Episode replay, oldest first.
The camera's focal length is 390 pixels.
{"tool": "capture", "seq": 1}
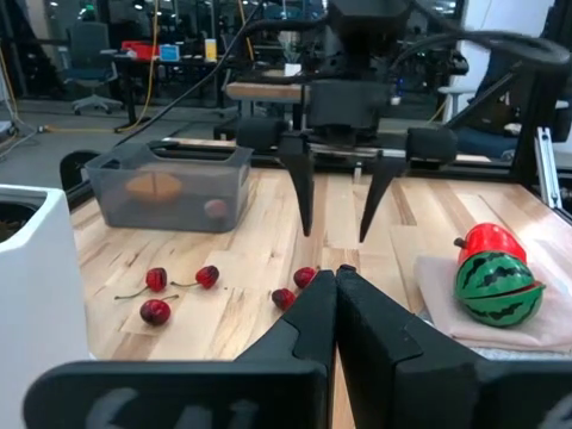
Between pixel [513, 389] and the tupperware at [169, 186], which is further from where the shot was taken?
tupperware at [169, 186]
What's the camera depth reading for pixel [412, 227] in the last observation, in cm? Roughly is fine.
54
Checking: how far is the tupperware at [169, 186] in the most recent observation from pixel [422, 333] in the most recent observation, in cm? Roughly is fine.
45
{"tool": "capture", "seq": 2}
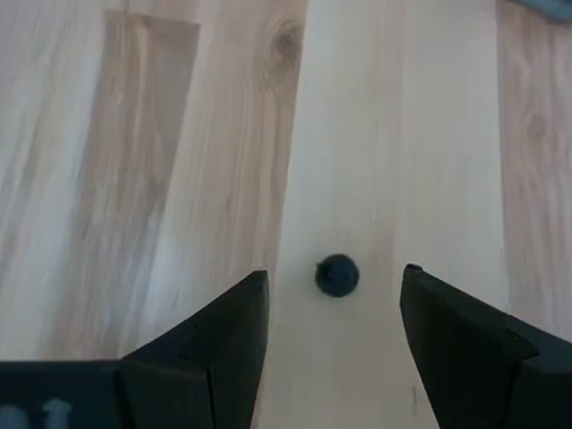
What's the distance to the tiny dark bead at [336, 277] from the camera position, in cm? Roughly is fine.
14
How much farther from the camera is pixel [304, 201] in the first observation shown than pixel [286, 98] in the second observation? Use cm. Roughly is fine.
20
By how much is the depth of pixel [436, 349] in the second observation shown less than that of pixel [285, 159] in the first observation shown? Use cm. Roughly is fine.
26
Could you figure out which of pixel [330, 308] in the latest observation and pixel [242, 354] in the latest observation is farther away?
pixel [330, 308] in the latest observation
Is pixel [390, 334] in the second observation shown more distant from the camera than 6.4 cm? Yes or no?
Yes.
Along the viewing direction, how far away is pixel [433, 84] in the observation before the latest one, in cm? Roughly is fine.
192
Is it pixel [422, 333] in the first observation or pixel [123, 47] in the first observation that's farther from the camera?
pixel [123, 47] in the first observation
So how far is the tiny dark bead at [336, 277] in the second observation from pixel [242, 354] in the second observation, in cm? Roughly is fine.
7
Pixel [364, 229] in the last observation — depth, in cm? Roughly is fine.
15
